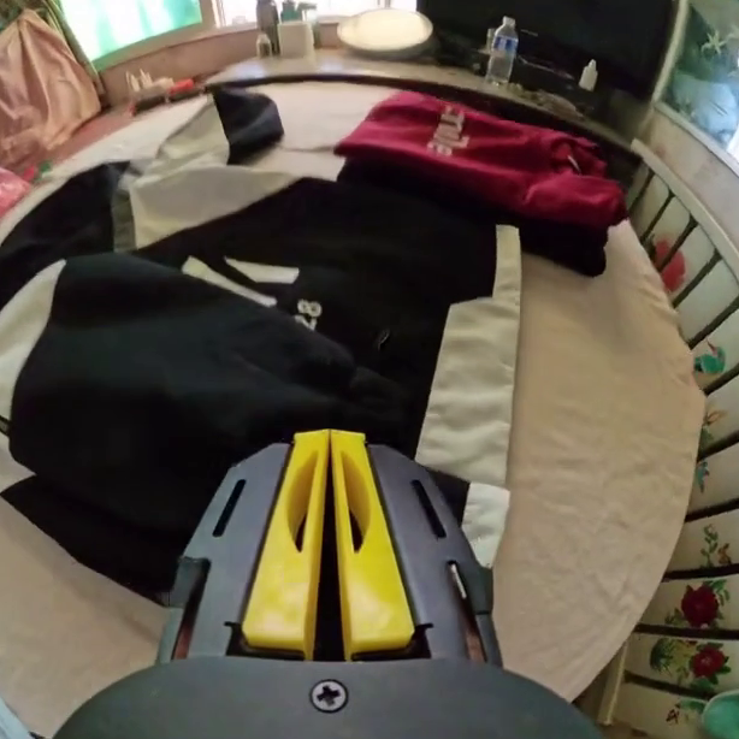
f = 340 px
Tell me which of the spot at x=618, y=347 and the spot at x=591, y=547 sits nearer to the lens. the spot at x=591, y=547
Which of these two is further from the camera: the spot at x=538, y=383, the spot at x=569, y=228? the spot at x=569, y=228
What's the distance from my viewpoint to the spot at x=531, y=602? 0.190 m
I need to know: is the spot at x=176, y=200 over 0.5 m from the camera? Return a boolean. false
